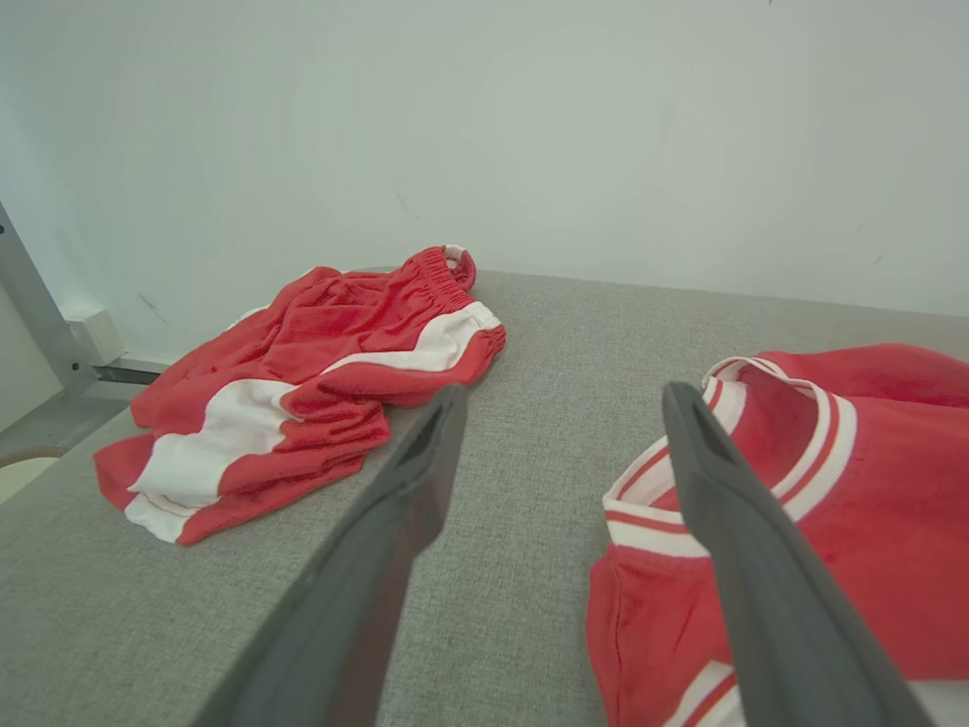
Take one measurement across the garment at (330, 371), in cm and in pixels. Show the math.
Real span: about 27.7 cm
Endpoints: (125, 513), (474, 273)
Span in the image = sqrt((474 - 125)^2 + (513 - 273)^2) = 424 px
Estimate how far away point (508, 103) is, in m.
0.547
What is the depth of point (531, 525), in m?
0.223
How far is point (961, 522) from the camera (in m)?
0.177
